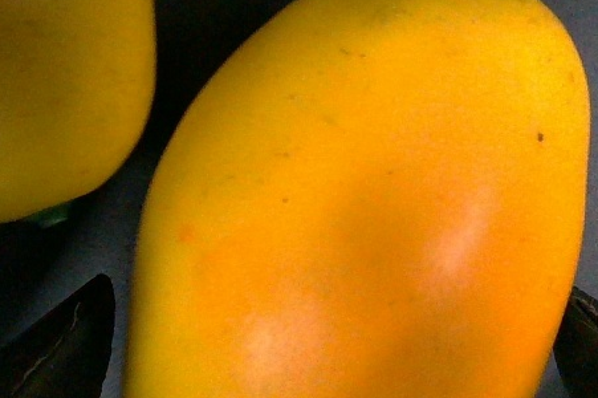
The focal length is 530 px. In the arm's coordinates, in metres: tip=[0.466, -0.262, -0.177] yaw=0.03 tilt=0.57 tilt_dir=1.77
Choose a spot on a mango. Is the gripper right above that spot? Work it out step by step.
Mango: at (366, 240)
Spot straight below the gripper: (328, 298)
Error right in the picture ≈ 0.005 m
Error up in the picture ≈ 0.014 m
Picture right, in the arm's axes = (cos(yaw), sin(yaw)) = (cos(0.03), sin(0.03)) = (1.000, 0.030)
Picture up, in the arm's axes = (-sin(yaw), cos(yaw)) = (-0.030, 1.000)
Move = error right × picture right + error up × picture up = 0.005 × (1.000, 0.030) + 0.014 × (-0.030, 1.000) = (0.005, 0.014) m
Target = tip + move = (0.466, -0.262) + (0.005, 0.014) = (0.471, -0.248) m
Distance to move = √(0.005² + 0.014²) = 0.015 m
Lined up (within 0.02 m)? 0.015 < 0.02, so yes
